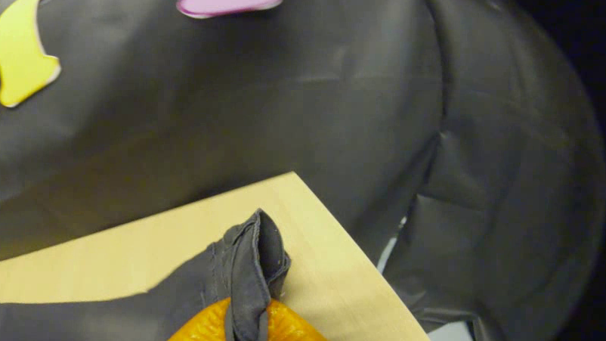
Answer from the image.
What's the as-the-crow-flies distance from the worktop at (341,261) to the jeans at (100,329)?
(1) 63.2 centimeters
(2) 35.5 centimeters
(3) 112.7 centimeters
(2) 35.5 centimeters
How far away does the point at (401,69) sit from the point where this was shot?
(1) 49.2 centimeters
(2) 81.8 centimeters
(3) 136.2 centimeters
(1) 49.2 centimeters
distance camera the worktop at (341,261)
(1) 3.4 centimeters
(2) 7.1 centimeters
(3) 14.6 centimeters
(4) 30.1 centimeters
(4) 30.1 centimeters
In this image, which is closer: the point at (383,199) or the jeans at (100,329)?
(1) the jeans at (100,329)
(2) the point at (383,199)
(1) the jeans at (100,329)
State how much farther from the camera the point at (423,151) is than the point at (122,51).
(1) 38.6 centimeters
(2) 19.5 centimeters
(1) 38.6 centimeters
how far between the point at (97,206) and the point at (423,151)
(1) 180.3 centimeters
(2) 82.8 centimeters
(2) 82.8 centimeters
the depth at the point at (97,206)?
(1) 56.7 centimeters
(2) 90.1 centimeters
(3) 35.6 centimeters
(3) 35.6 centimeters
